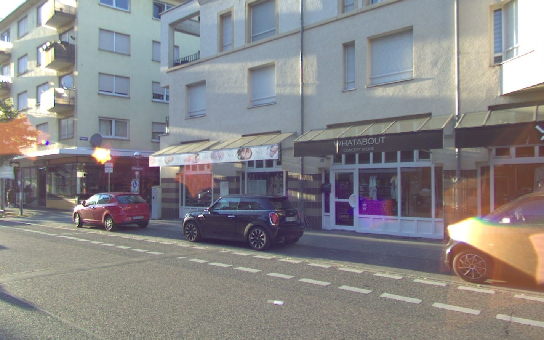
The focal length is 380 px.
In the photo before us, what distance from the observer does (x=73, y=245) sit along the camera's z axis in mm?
9882

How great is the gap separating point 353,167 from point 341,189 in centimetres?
177

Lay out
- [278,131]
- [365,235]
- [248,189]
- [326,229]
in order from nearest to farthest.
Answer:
[365,235]
[326,229]
[278,131]
[248,189]

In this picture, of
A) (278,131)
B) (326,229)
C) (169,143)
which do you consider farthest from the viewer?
(169,143)

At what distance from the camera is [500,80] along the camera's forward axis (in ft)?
36.1

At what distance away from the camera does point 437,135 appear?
10.6m

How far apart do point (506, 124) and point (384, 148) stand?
113 inches

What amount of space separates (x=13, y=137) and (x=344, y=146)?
67.3 feet

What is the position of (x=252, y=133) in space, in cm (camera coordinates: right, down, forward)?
(-85, -148, 1588)

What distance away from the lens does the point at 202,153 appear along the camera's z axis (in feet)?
51.4

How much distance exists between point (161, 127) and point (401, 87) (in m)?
20.5

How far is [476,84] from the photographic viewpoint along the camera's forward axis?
37.2ft

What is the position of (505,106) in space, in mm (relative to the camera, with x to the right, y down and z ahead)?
(6318, -1664, 11135)

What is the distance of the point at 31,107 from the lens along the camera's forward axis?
1153 inches

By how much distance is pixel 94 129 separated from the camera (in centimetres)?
2540

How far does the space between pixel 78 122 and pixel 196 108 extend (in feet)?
37.5

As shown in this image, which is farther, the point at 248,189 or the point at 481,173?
the point at 248,189

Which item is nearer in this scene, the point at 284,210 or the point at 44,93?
the point at 284,210

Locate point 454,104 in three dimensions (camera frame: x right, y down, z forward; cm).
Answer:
(522, -183, 1163)

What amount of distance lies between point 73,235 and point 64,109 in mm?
16185

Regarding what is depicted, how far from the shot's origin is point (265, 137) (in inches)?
611

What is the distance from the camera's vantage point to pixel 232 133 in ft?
54.2

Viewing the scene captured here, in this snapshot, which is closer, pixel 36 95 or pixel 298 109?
pixel 298 109
